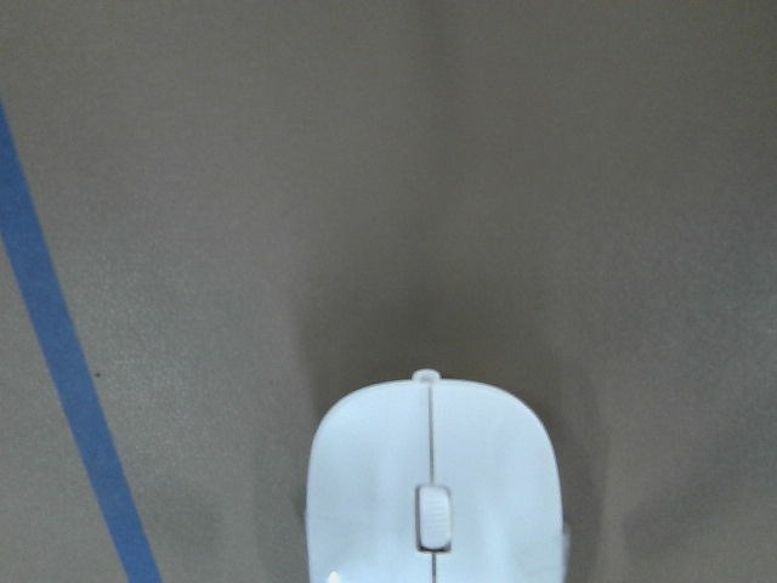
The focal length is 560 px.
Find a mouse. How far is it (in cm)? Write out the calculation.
Pixel: (435, 488)
Edges: (307, 476), (557, 476)
Size in the image = 557 - 307 = 250 px
True size ≈ 5.9 cm
Distance from the camera = focal length * true size / size in the image = 560 * 5.9 / 250 = 13.2 cm
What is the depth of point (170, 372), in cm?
14.6
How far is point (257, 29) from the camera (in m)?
0.115
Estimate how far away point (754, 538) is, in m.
0.157
